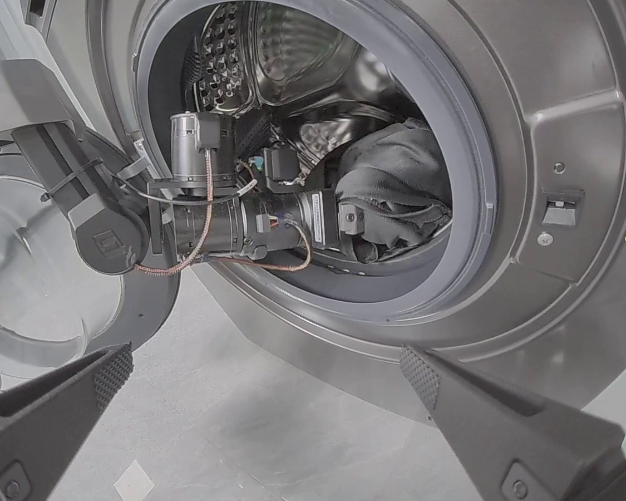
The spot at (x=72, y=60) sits 22.0 cm from the camera.
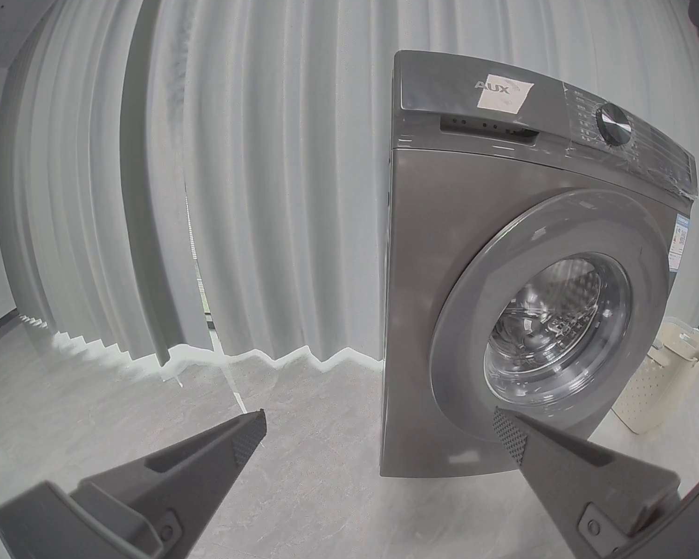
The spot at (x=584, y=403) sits 34.5 cm from the camera.
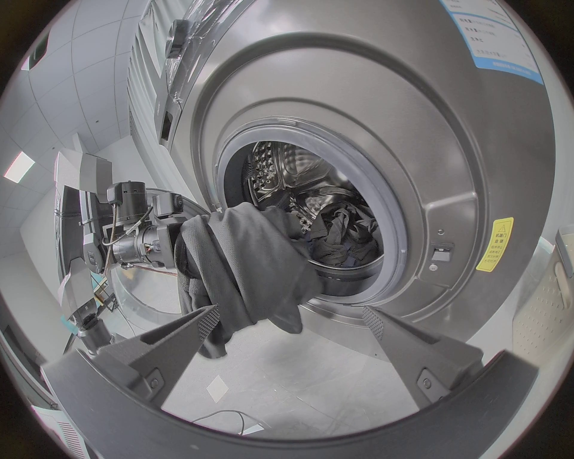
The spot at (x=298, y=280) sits 17.7 cm from the camera.
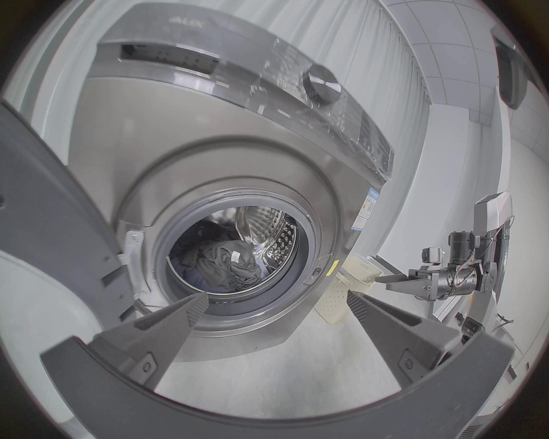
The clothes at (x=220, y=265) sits 39.8 cm from the camera.
